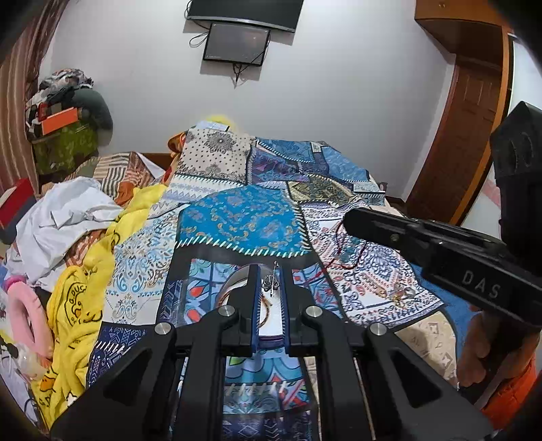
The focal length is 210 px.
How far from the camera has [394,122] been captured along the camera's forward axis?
1559mm

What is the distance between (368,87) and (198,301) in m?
1.85

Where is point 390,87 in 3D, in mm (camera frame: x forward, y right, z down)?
(1335, 1038, -1148)

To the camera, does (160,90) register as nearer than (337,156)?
No

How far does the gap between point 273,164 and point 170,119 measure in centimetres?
105.9

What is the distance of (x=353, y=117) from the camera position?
1.50m

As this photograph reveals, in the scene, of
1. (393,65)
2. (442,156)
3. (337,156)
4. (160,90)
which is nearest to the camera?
(337,156)

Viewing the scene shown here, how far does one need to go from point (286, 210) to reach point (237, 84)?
125.0cm

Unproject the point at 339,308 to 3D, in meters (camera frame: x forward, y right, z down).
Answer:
(0.221, 0.081, 0.106)

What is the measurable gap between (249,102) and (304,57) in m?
0.54

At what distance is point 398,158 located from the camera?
5.948ft

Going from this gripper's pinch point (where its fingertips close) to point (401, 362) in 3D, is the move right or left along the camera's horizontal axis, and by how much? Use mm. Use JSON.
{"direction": "right", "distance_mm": 44}

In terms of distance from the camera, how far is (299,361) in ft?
0.60

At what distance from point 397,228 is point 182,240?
0.28 meters

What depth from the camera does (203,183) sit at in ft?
1.88

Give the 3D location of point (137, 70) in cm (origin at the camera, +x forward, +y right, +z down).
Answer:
(95.7, -95.7, -105.8)

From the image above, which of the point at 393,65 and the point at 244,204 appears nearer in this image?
the point at 244,204

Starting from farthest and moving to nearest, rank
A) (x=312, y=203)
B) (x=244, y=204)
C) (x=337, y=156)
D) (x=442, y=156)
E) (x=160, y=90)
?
(x=442, y=156)
(x=160, y=90)
(x=337, y=156)
(x=312, y=203)
(x=244, y=204)

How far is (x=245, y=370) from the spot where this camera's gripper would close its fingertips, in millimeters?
124

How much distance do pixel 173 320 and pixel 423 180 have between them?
7.996 ft

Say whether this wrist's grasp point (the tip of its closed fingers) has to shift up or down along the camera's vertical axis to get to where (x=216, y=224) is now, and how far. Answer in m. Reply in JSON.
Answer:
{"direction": "up", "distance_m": 0.026}

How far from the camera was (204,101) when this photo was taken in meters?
1.25

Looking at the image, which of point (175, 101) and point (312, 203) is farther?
point (175, 101)

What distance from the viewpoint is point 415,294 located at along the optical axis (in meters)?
0.25

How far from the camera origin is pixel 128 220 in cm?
36.5

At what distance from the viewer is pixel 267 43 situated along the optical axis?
1012 millimetres

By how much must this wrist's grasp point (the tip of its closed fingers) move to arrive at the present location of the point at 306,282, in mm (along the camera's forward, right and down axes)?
(157, 50, 56)
